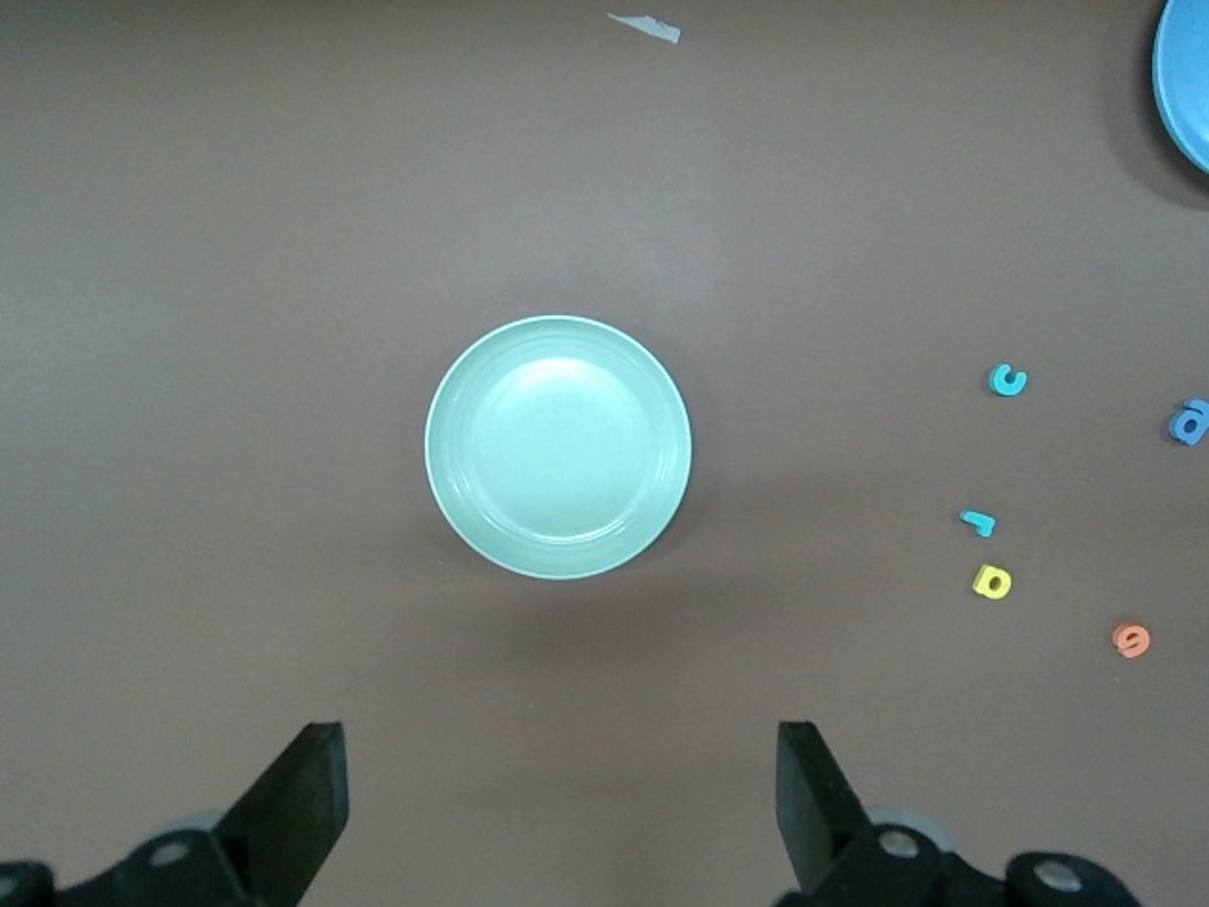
The camera is separated from the green plate by 562mm.
Edge to edge, the green plate spans 197mm.
